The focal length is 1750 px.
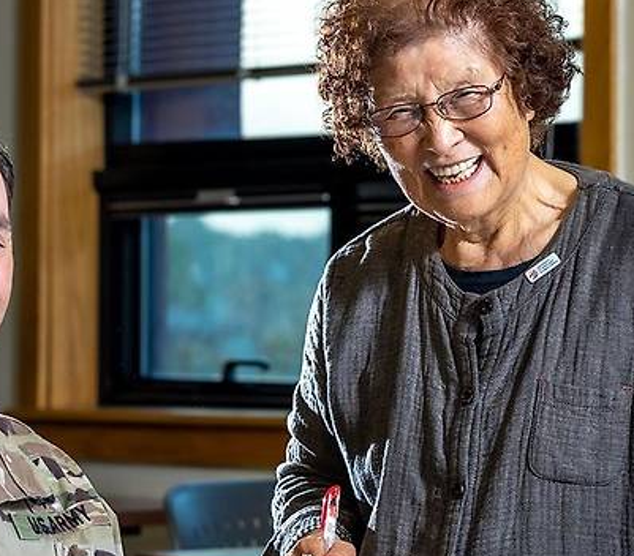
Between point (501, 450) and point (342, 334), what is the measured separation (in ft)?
0.94

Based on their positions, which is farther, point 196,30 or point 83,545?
point 196,30

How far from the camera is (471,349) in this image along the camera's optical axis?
6.65 ft

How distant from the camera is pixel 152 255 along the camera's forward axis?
4774 mm

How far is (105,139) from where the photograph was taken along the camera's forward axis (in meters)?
4.80

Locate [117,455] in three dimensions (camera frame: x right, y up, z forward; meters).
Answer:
(-0.52, -0.47, 4.56)

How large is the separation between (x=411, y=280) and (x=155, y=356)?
8.94ft

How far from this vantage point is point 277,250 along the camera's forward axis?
455cm

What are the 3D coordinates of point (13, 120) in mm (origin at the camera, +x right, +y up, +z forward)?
(-829, 430, 4769)

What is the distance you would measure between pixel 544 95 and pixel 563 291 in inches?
9.4

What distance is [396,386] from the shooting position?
207 centimetres

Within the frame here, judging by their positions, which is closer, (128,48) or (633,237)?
(633,237)

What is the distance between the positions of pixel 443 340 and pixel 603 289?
7.8 inches

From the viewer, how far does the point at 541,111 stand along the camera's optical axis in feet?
6.83

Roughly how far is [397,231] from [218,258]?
2493mm

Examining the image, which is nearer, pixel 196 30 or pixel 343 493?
pixel 343 493

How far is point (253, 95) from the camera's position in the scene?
457cm

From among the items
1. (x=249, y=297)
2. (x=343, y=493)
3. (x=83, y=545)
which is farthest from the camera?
(x=249, y=297)

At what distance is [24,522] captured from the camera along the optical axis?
1725 mm

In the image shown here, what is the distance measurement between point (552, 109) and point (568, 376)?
1.10 feet

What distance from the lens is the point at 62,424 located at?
4.67m

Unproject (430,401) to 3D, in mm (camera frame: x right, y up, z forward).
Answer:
(132, -144, 2036)

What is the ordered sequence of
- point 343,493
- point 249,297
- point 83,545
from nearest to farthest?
point 83,545, point 343,493, point 249,297
